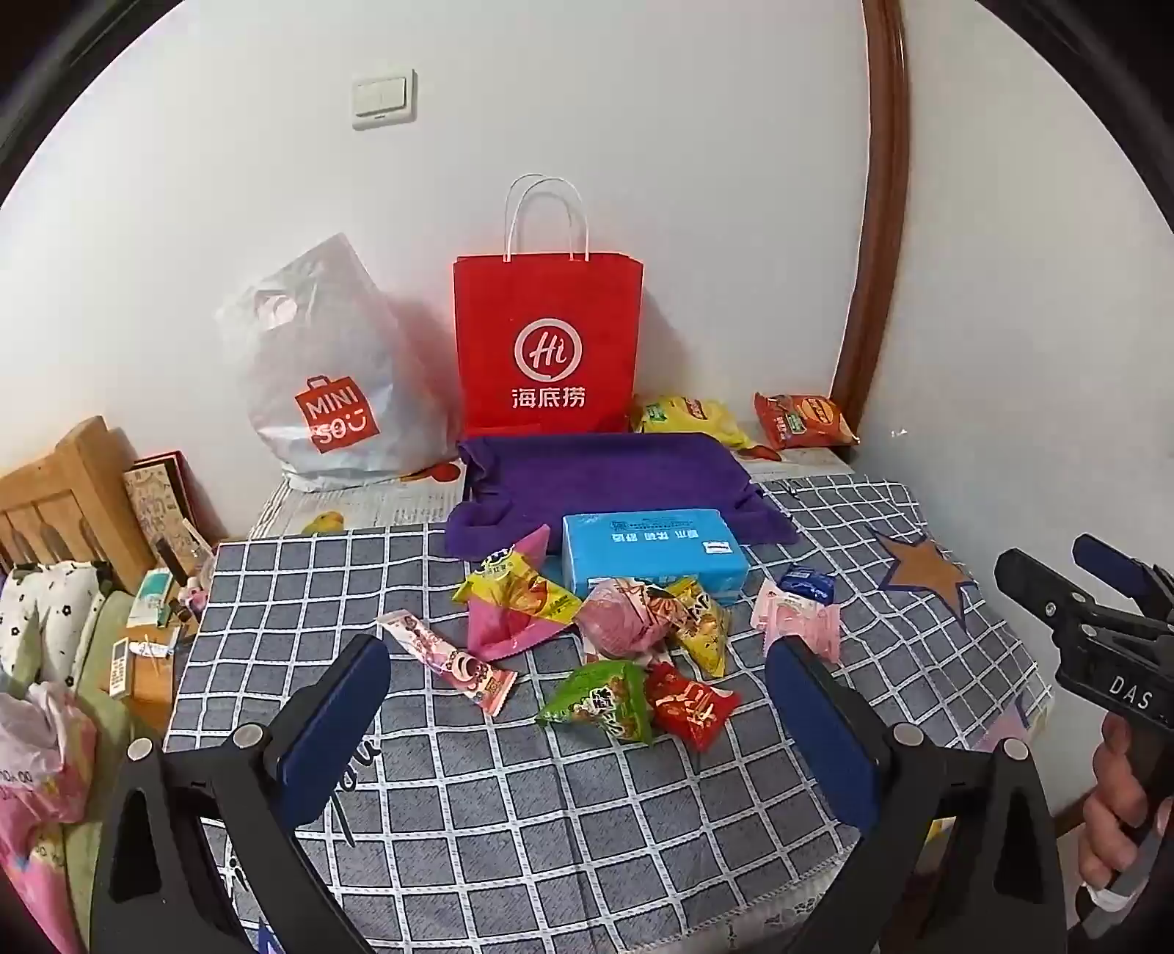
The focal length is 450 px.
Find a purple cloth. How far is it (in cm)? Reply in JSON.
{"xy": [523, 485], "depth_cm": 55.4}
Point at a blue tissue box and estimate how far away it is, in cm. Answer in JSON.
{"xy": [662, 548], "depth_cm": 38.0}
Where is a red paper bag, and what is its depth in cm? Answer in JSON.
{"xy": [544, 326], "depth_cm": 51.8}
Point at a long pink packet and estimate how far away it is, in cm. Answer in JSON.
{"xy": [486, 684], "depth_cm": 31.4}
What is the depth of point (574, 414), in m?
0.594
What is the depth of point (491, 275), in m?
0.470
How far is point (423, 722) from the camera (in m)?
0.287
